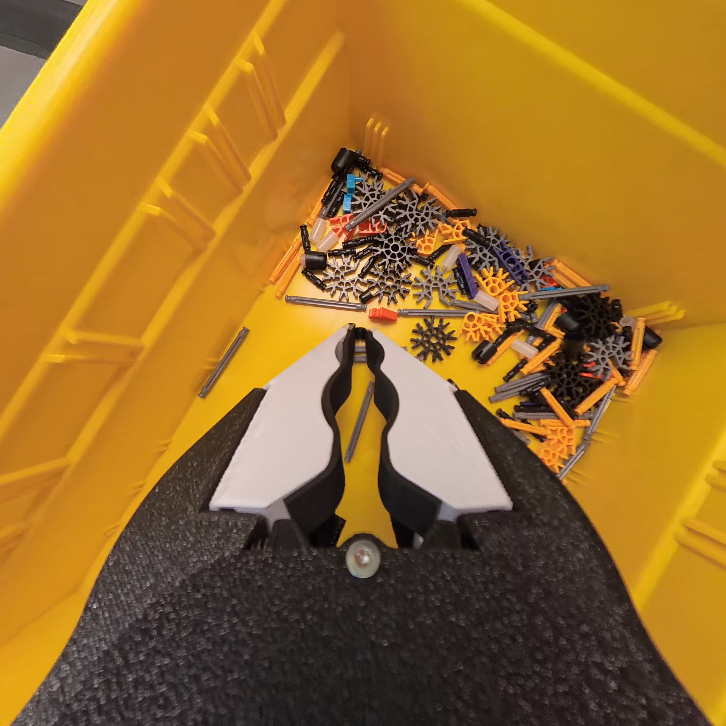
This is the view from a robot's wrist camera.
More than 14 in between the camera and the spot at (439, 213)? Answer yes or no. No.
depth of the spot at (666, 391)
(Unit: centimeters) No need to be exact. It's 14 cm away.
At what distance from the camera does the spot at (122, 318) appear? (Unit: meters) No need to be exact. About 0.09 m.
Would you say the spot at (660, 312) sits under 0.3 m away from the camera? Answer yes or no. Yes.
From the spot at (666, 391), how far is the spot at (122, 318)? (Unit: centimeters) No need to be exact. That's roughly 21 cm.
